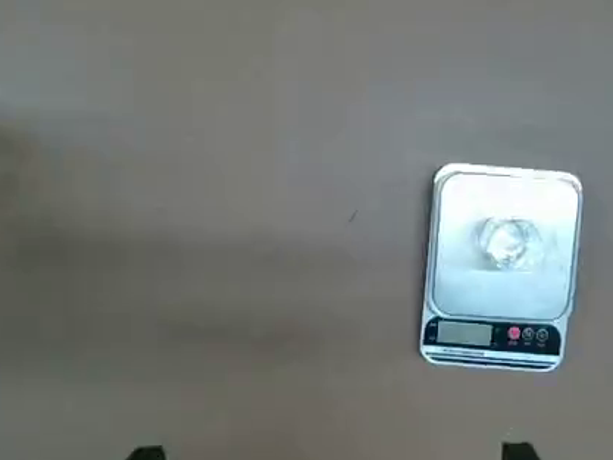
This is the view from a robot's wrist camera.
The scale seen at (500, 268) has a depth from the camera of 53.5cm.
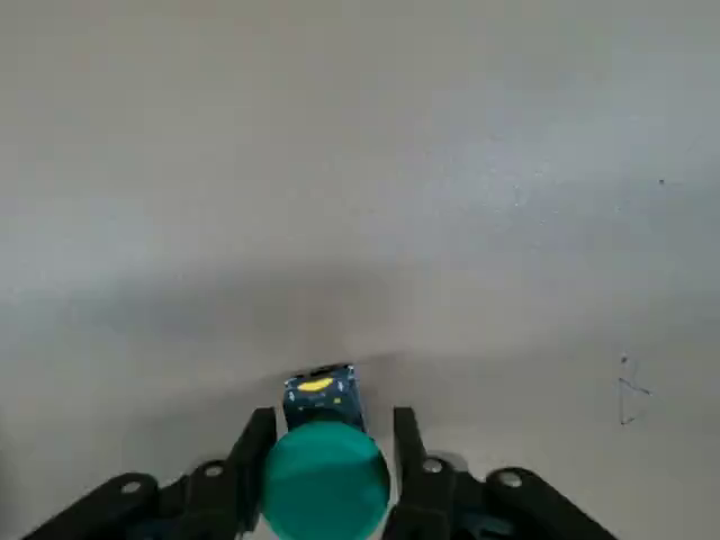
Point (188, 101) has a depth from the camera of 19.2cm.
